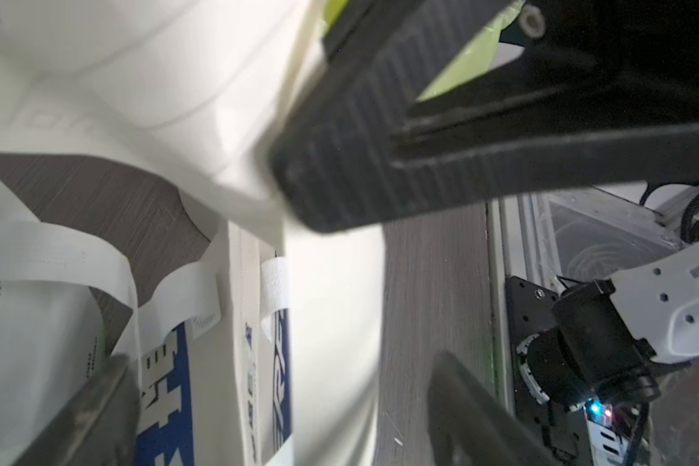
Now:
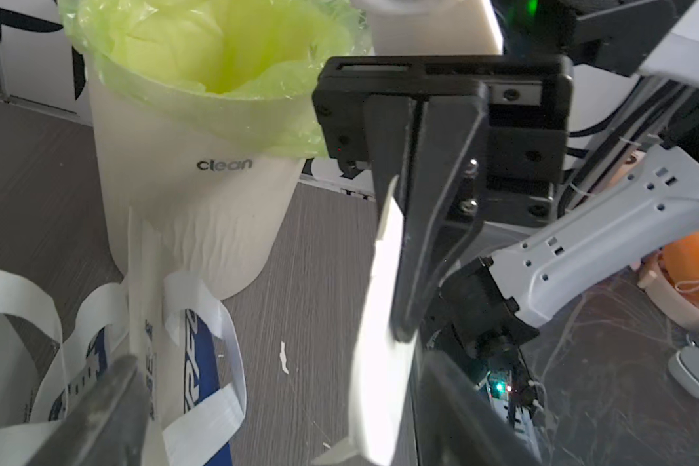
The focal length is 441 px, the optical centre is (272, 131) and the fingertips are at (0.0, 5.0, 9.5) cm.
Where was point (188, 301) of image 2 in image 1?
[287, 298]
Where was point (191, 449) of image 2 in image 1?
out of view
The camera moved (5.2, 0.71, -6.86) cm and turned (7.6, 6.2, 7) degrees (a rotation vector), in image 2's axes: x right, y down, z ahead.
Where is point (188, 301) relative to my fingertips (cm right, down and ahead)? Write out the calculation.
In image 1: (287, 298)
Lens distortion: small
With the camera's turn undone = (287, 298) rotated by (-7.6, -6.2, -7) degrees = (264, 368)
Parallax in x = 264 - 188 = 76 px
Pixels from centre = 264 - 272 = -8 px
Depth = (focal length * move right - pixels from centre * move ahead) / parallax = (441 * 5.2 - (-8) * (-6.86)) / 76 = (2293.2 - 54.88) / 76 = 2238.32 / 76 = 29.5 cm
Right of the camera ~ -5.7 cm
Down from the camera ~ 10.7 cm
From the fingertips = (right, down, depth) - fingertips = (-5.7, 10.7, 29.5) - (0.0, 5.0, 9.5) = (-5.7, 5.7, 20.0) cm
Between the fingers? no
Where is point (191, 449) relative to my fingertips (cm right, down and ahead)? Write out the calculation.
In image 1: out of view, so can't triangulate
Depth by eye ~ 23.4 cm
Right of the camera ~ -4.3 cm
Down from the camera ~ 15.9 cm
From the fingertips = (right, down, depth) - fingertips = (-4.3, 15.9, 23.4) - (0.0, 5.0, 9.5) = (-4.3, 10.9, 13.9) cm
Between the fingers? no
